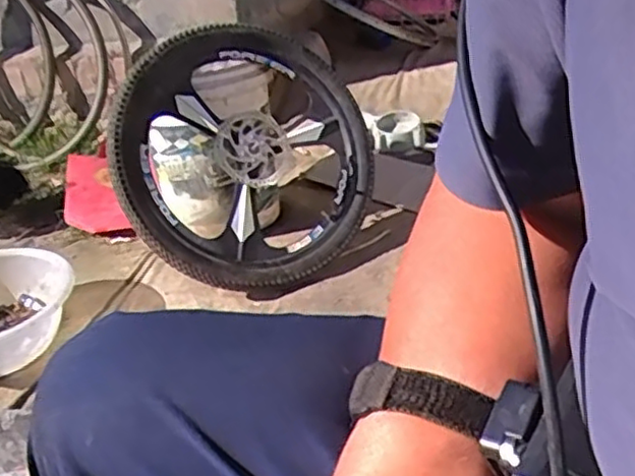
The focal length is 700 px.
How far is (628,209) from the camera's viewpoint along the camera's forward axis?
0.191 metres

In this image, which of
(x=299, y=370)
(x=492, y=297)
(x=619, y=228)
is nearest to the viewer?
(x=619, y=228)

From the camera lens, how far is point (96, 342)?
0.366m

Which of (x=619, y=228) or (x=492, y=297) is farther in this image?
(x=492, y=297)

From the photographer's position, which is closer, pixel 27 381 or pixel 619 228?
pixel 619 228

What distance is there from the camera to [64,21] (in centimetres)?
201.8

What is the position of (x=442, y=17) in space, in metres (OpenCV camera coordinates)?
(0.413, -0.731, 2.339)

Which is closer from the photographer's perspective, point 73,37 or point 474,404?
point 474,404

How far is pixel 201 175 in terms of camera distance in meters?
1.445

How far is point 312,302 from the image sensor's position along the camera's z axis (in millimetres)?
1305

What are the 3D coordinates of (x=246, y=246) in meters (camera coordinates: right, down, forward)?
(-0.132, 0.016, 1.299)

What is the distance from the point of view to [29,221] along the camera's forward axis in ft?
5.712

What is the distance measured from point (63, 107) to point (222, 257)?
40.16 inches

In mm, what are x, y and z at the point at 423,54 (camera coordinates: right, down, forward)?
(323, -560, 2146)

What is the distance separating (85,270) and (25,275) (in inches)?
5.48

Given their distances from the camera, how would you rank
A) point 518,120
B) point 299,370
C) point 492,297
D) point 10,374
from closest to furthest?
point 518,120 < point 492,297 < point 299,370 < point 10,374

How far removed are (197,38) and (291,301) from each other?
517 mm

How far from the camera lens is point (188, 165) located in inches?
56.29

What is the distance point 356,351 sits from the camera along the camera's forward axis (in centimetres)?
36.3

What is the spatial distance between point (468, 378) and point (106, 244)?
1373mm

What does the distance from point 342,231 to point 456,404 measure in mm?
1109

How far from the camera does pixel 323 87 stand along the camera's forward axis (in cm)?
138.0

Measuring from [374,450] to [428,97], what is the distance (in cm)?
174.3
